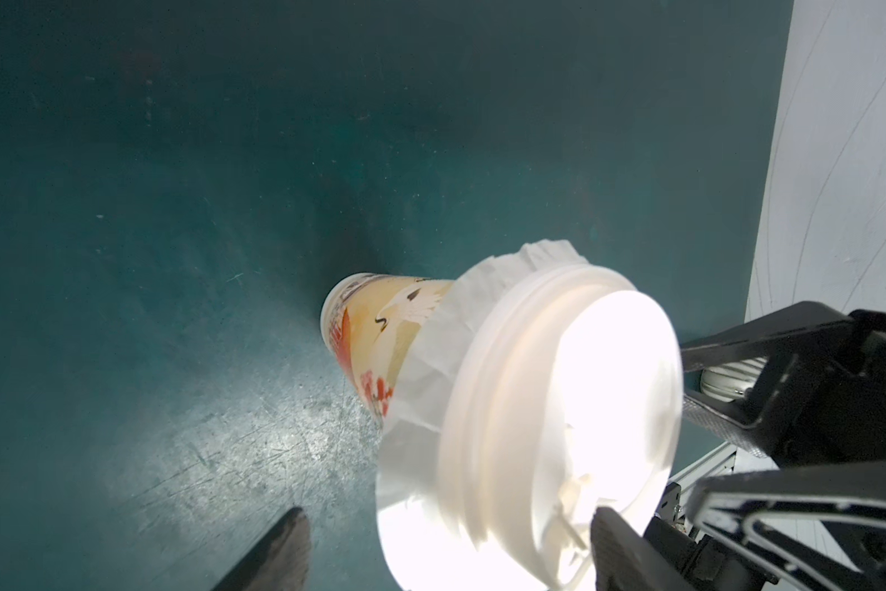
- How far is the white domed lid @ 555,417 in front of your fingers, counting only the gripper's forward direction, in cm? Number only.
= 1.1
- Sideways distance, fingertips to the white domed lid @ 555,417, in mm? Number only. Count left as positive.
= -26
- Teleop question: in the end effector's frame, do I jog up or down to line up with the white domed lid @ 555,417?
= up
